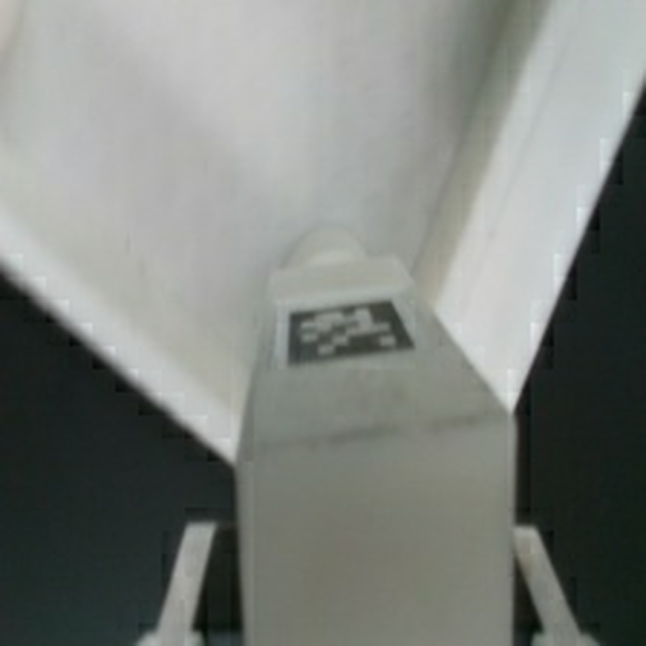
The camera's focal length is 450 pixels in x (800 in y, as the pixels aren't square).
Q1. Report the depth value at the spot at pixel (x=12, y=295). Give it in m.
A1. Around 0.138 meters

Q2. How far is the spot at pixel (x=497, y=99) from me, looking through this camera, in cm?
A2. Around 11.8 centimeters

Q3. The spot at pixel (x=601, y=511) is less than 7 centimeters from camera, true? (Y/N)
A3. N

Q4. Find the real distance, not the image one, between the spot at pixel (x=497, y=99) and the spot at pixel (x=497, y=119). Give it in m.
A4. Around 0.006 meters

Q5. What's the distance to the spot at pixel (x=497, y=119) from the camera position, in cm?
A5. Around 11.4 centimeters

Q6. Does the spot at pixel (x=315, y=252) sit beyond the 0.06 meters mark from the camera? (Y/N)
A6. Y

